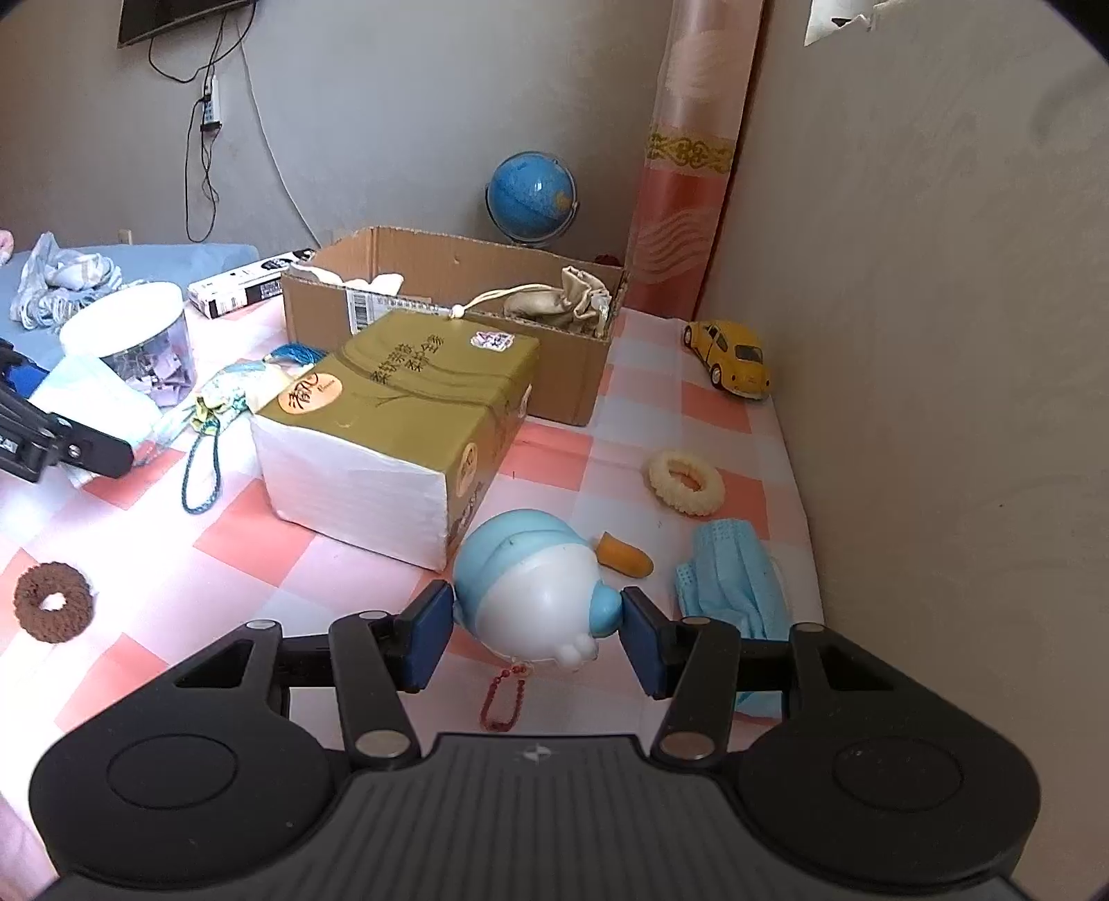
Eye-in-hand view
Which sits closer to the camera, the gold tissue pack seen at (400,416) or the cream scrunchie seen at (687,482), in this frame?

gold tissue pack

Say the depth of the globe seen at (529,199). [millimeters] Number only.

992

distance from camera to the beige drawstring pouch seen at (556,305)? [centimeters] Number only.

30.2

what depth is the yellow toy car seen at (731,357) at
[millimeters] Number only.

387

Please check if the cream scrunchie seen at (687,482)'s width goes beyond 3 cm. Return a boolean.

True

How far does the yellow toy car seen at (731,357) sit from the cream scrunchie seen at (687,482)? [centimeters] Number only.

15.5

